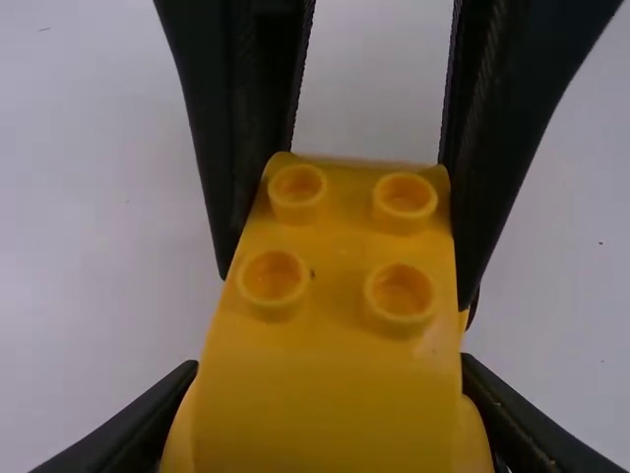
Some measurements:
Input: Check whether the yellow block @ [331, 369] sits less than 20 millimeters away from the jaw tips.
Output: no
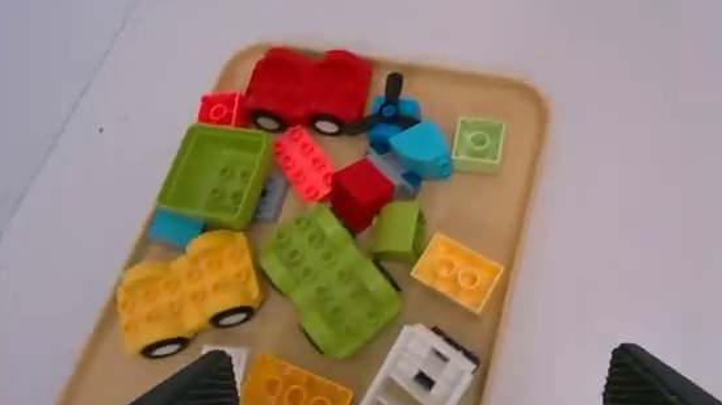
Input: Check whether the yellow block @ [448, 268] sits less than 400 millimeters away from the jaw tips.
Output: yes
